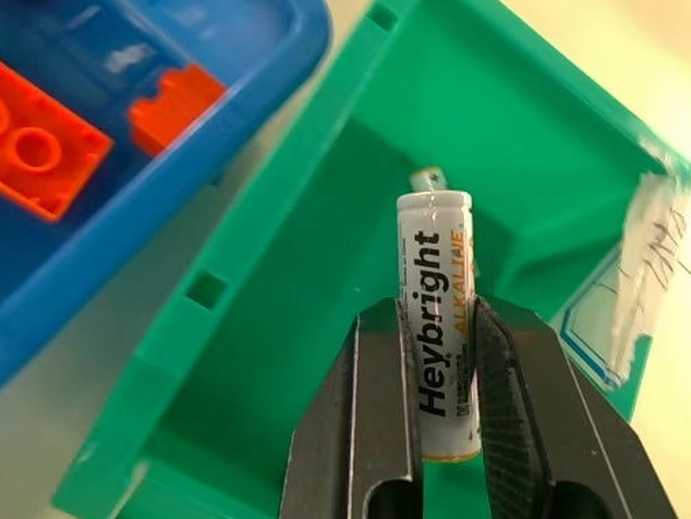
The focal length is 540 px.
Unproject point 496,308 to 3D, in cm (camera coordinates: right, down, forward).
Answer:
(2.4, 0.8, 8.7)

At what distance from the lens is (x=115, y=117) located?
0.591ft

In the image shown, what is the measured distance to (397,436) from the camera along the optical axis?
61mm

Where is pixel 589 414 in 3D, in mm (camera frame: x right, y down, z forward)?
(29, 18, 63)

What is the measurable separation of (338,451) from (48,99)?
0.482 feet

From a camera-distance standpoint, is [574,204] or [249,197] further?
[574,204]

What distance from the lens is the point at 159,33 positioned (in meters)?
0.196

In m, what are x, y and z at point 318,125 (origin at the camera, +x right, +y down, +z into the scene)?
(-0.007, -0.034, 0.136)

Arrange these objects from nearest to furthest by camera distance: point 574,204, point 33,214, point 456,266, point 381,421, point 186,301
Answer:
point 381,421, point 456,266, point 186,301, point 33,214, point 574,204

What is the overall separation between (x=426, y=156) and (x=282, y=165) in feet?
0.330

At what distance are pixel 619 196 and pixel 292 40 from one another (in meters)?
0.125

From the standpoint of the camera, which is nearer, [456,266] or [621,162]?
[456,266]

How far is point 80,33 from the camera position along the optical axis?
18.4 cm

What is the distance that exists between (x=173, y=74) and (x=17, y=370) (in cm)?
11.3

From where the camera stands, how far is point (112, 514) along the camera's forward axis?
10.5 cm

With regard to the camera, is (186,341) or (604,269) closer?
(186,341)

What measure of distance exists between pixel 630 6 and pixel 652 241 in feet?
0.793

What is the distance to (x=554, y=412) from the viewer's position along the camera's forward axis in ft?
0.206

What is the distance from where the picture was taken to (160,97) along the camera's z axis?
0.176m

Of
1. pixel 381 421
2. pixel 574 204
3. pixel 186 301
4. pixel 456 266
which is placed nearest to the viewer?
pixel 381 421

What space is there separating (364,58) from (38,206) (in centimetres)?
10.0

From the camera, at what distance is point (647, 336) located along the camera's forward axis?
16.0 cm

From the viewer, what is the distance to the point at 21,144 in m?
0.155
